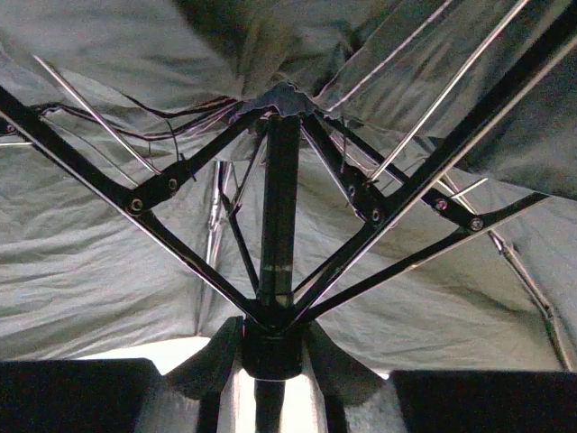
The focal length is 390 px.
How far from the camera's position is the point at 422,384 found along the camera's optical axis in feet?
0.105

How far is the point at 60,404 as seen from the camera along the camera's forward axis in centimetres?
3.0

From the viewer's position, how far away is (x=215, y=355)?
3.69 inches

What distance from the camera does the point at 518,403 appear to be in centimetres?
3.1

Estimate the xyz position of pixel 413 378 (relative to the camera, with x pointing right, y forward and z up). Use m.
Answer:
(0.010, 0.032, -0.013)

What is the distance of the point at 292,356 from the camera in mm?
120

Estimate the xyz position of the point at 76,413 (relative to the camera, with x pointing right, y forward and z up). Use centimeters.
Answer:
(-1.7, 3.0, -1.5)

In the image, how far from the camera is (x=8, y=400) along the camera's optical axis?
3.0cm

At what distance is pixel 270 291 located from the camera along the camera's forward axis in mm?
125

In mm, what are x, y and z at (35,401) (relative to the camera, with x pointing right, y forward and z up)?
(-20, 30, -15)

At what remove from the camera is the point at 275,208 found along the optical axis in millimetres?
128

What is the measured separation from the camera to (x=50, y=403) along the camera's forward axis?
0.099 ft
